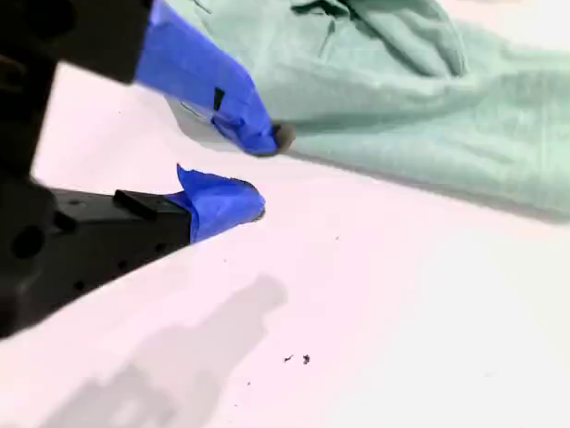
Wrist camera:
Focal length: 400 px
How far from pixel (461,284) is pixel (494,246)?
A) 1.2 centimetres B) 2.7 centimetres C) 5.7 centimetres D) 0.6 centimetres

B

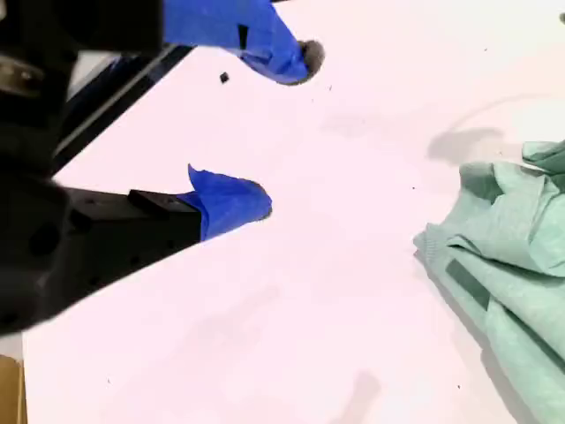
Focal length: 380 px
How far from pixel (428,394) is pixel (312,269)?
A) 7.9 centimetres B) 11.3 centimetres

B

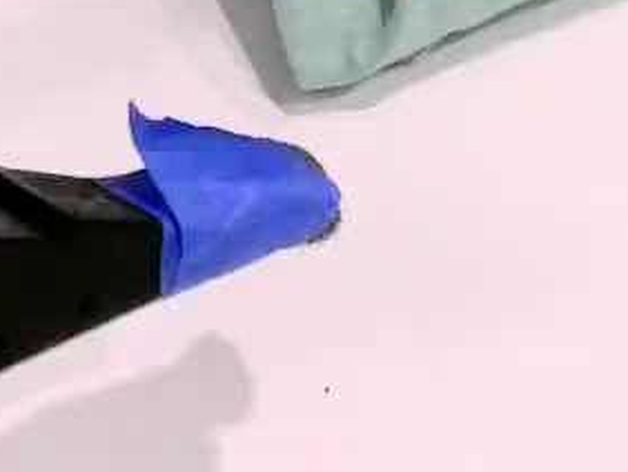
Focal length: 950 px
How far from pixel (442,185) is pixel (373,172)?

1.4 centimetres.

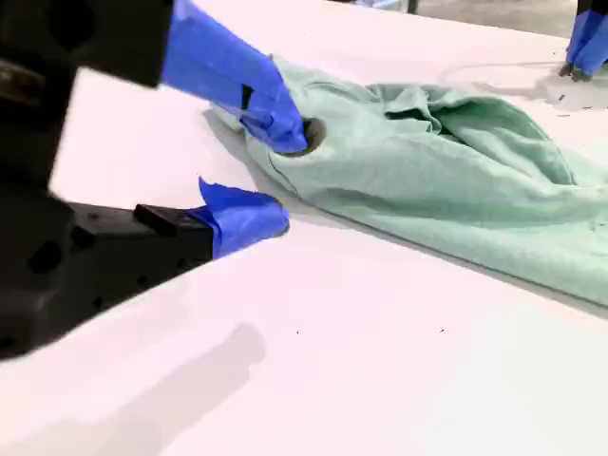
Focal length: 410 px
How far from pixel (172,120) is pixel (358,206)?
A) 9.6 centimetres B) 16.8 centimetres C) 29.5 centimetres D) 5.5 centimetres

B

